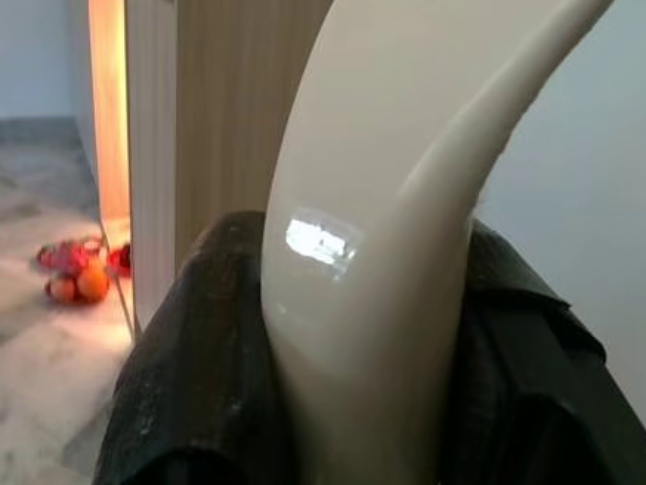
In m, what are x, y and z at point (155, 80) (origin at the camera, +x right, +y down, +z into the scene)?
(-0.237, -0.229, 0.833)

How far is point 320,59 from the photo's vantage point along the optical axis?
65mm

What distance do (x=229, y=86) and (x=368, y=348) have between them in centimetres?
74.7

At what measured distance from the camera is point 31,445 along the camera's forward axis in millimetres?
1005

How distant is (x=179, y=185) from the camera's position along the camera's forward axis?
792mm

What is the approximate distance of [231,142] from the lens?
0.792 meters

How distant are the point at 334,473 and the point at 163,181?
0.824 m

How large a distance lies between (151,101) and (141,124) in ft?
0.365

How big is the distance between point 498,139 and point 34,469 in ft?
3.619

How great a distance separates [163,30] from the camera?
0.767 m

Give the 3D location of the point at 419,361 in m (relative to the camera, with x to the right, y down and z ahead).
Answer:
(0.009, 0.012, 0.060)

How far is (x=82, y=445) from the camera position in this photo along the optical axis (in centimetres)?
102.1

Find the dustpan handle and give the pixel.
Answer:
(396,240)

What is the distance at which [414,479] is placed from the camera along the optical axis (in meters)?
0.067

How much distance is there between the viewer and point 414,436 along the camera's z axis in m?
0.065
